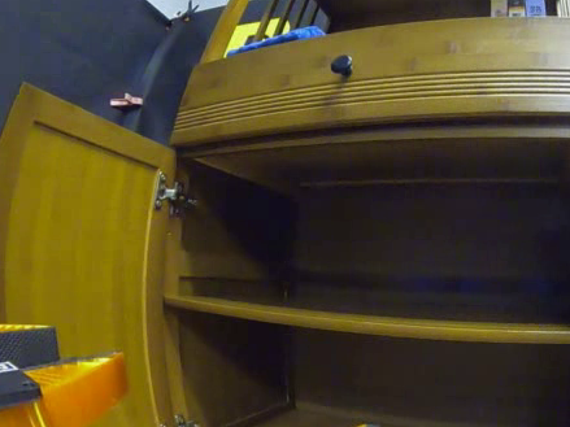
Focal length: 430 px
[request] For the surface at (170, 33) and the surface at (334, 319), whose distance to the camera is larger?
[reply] surface at (170, 33)
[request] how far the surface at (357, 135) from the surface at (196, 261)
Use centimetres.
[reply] 31.7
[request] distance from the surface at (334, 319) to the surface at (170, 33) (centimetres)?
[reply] 126.5
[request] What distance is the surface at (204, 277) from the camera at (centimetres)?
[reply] 61.7
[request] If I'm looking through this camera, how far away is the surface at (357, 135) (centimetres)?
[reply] 43.8
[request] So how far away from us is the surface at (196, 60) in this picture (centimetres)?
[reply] 118.0
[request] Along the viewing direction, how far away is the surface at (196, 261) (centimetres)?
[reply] 60.6
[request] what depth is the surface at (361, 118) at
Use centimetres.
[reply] 42.5
